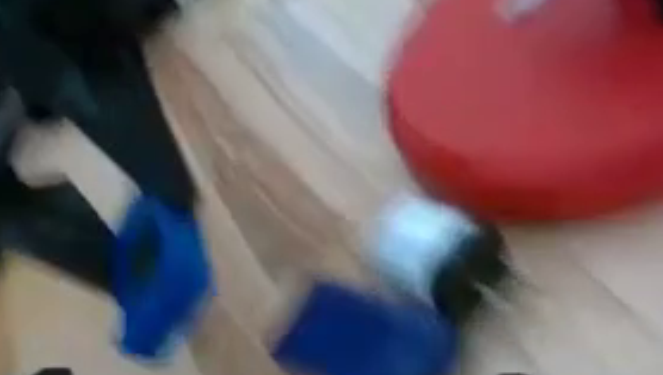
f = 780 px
Q1. the depth at the point at (263, 302)? [mm] Just the number.
A1. 312

Q2. Compared with the point at (435, 173), is the point at (652, 254) farther from the camera? Reply YES or NO.
A2. NO

Q3. Compute the depth of the point at (337, 65) in camera coordinates. [mm] Just the number.
A3. 398

Q4. What depth does the camera see the point at (537, 369) at? [mm] Just the number.
A4. 239

Q5. Please tell me the depth of the point at (203, 187) as seen from the camera. [mm] Just the number.
A5. 385

Q6. Let me know the depth of the point at (280, 275). [mm] Just the number.
A6. 318

